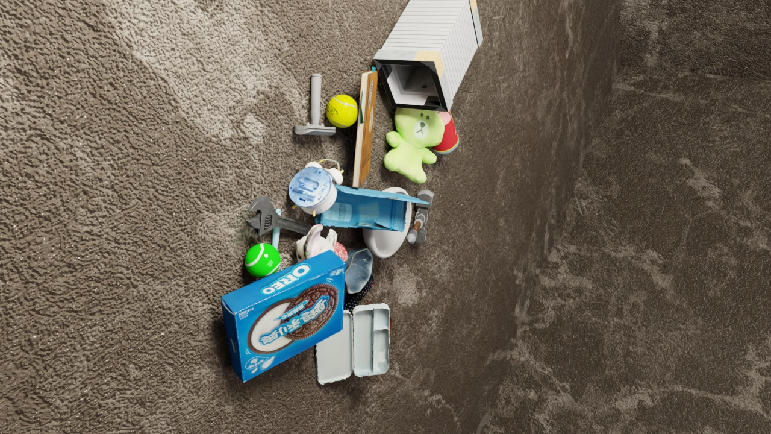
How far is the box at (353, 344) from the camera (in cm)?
134.2
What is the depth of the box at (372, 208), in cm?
119.5
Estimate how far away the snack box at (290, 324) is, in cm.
106.6
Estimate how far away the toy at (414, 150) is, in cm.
135.3
